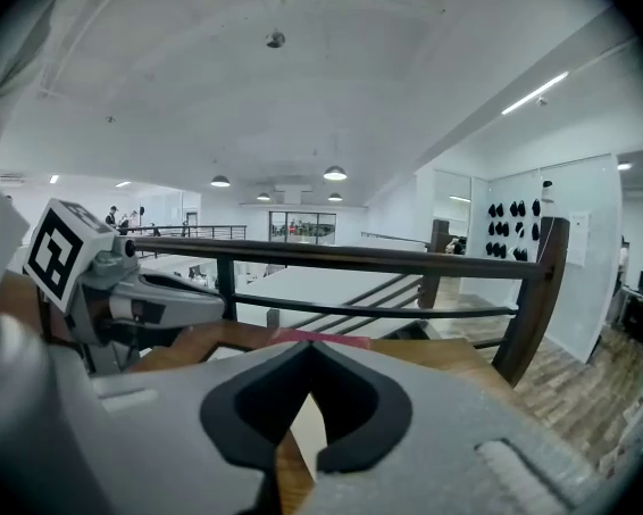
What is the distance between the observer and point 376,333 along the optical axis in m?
2.128

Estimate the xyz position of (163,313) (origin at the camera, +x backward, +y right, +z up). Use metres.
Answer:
(-0.105, -0.129, -0.046)

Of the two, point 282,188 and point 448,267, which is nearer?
point 448,267

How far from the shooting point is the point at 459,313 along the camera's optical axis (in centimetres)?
59.0

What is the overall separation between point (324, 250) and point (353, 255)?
9.8 cm

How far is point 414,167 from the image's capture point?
2.465m

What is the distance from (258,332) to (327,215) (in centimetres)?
560.5

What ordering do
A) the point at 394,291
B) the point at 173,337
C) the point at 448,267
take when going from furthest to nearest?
the point at 394,291 → the point at 448,267 → the point at 173,337

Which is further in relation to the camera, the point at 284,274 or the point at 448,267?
the point at 284,274

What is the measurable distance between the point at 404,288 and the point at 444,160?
2468 millimetres

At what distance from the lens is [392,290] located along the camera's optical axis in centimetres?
206.8

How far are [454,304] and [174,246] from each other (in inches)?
145.08

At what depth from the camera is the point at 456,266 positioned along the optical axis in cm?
53.8

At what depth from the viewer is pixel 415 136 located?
2065mm

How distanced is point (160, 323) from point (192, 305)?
0.032 meters

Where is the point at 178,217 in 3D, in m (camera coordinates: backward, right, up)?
(-4.983, -5.112, 1.459)

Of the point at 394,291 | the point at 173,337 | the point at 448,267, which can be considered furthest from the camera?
the point at 394,291

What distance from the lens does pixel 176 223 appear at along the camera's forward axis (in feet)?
16.399

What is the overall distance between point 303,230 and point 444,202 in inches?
166.27

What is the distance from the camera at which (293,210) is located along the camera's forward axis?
587.9cm

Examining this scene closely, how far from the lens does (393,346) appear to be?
19.79 inches

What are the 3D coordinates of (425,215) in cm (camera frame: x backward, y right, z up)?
(-273.6, 181.5, 73.0)

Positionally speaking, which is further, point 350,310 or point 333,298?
point 333,298
